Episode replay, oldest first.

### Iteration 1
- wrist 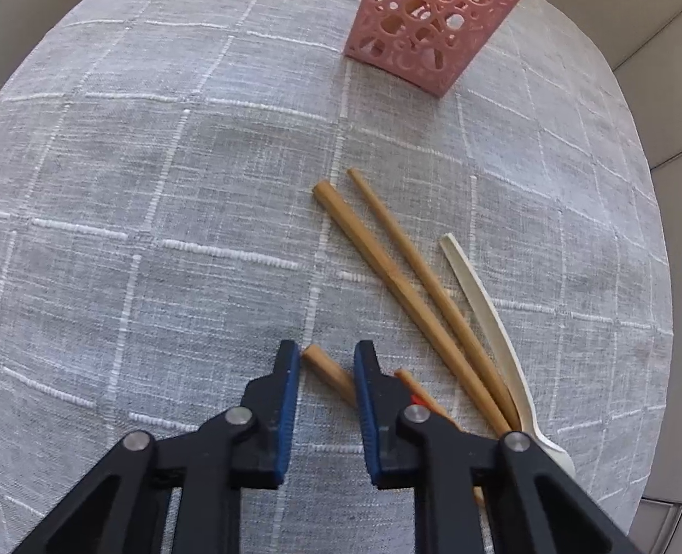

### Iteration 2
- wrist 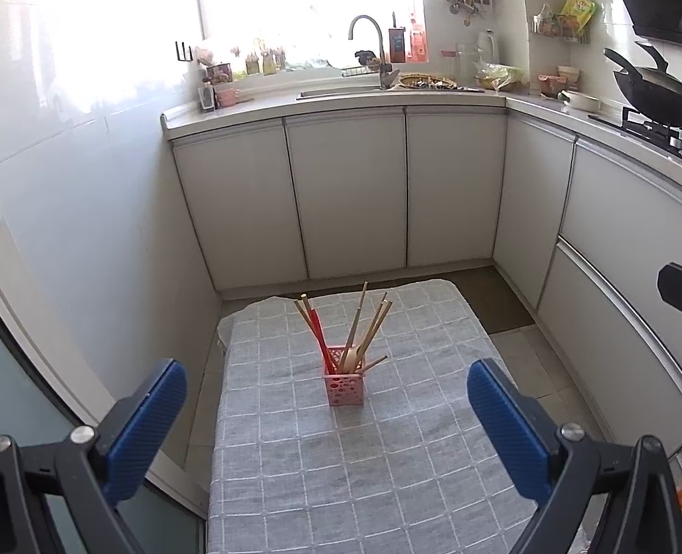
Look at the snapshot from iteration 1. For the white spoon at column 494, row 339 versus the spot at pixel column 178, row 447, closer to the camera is the spot at pixel column 178, row 447.
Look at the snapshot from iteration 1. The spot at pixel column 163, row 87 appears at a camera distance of 125 mm.
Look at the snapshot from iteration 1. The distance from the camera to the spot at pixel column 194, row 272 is 116 mm.
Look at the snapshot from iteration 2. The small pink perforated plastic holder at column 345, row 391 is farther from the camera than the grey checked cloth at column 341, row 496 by 125 mm.
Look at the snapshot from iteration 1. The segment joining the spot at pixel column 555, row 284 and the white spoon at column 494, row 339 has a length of 59 mm.
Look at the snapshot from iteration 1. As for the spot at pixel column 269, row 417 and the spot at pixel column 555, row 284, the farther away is the spot at pixel column 555, row 284.
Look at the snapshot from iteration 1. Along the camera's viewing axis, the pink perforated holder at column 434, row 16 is 121 mm out.
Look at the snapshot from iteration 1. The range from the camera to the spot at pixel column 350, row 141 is 144 mm.
